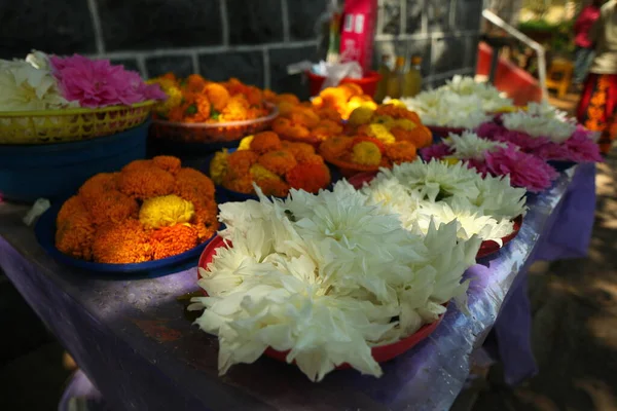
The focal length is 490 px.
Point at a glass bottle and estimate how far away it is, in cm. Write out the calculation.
Location: (384, 78)
Endpoints: (379, 102), (387, 55)
Span in pixels = sqrt((387 - 379)**2 + (102 - 55)**2) = 48 px
Actual span ~ 14.6 cm
Distance = focal length * actual span / span in pixels = 490 * 14.6 / 48 = 149.0 cm
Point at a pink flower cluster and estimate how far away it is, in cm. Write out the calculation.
Location: (545, 145)
Endpoints: (476, 132), (601, 155)
Span in pixels = sqrt((601 - 476)**2 + (155 - 132)**2) = 127 px
Actual span ~ 25.4 cm
Distance = focal length * actual span / span in pixels = 490 * 25.4 / 127 = 98.0 cm
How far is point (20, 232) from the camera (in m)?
0.722
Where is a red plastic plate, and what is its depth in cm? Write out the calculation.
Location: (376, 350)
Endpoints: (200, 266), (409, 348)
Span in pixels = sqrt((409 - 200)**2 + (348 - 266)**2) = 225 px
Actual span ~ 21.4 cm
Distance = focal length * actual span / span in pixels = 490 * 21.4 / 225 = 46.6 cm
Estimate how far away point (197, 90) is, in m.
0.955
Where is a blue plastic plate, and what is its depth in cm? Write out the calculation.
Location: (155, 265)
Endpoints: (36, 236), (194, 265)
Span in pixels = sqrt((194 - 36)**2 + (265 - 236)**2) = 161 px
Actual span ~ 21.1 cm
Distance = focal length * actual span / span in pixels = 490 * 21.1 / 161 = 64.2 cm
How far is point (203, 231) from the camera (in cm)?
65.3
